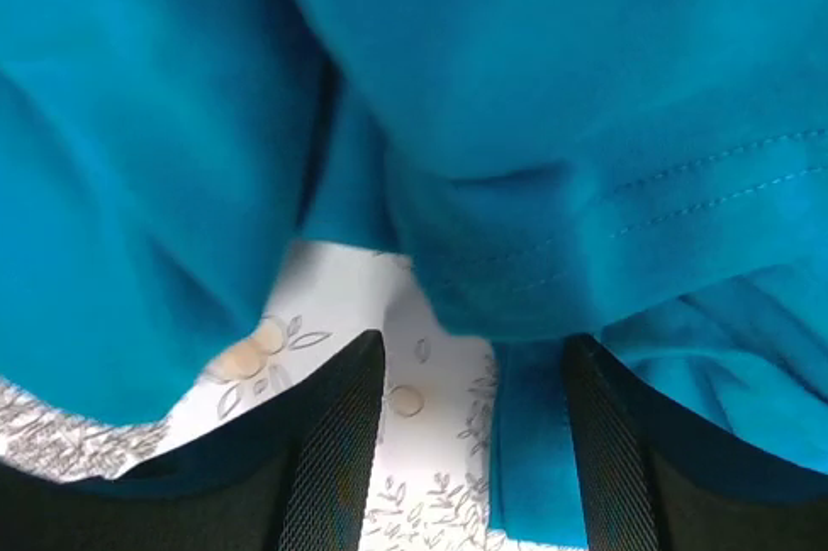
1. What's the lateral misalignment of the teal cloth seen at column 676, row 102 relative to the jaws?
3.1 cm right.
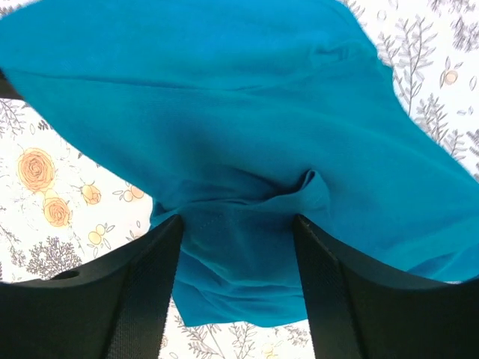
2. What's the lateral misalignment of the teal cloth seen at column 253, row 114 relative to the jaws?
0.7 cm right.
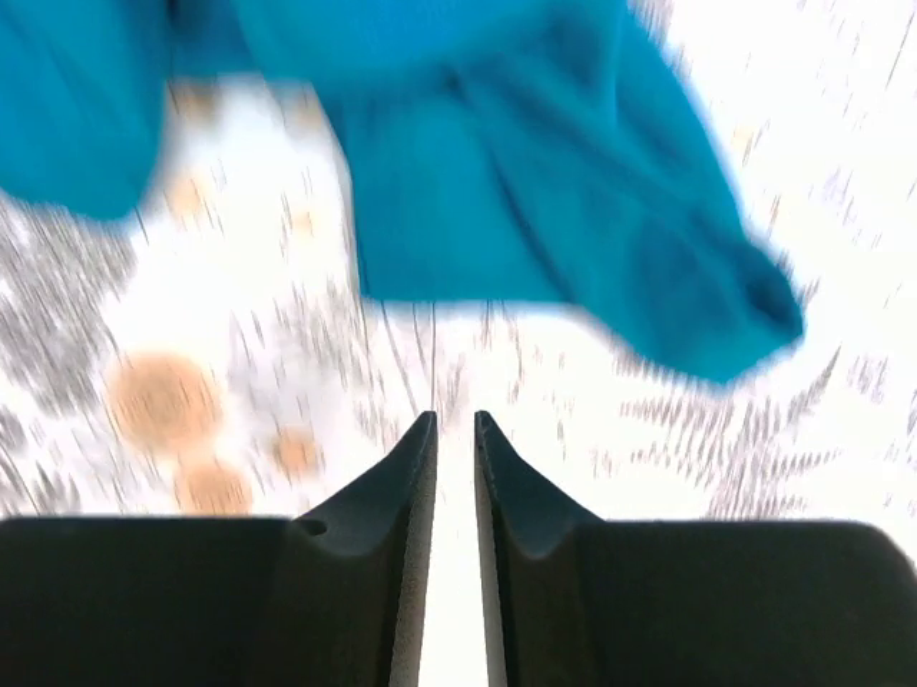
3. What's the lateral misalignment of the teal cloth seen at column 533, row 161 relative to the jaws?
2.7 cm right.
